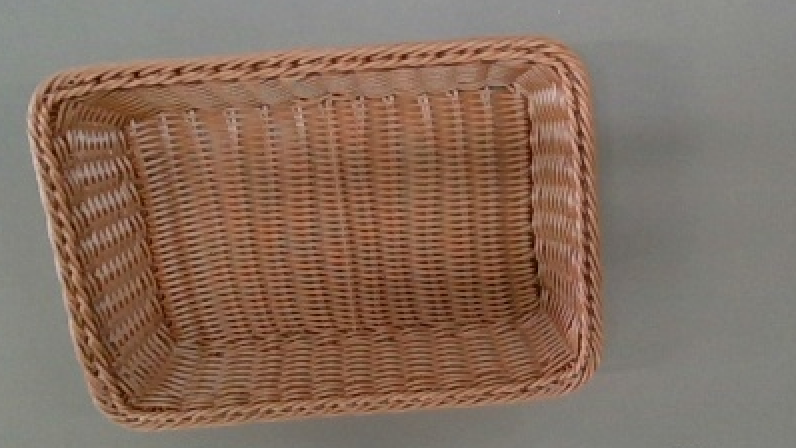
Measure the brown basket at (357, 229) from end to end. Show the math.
Actual size ≈ 34.4 cm
Edges: (55, 252), (595, 213)
Size in the image = √((595 − 55)² + (252 − 213)²) = 541 px
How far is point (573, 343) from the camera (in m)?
0.531
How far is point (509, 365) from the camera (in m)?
0.540
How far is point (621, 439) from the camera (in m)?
0.606
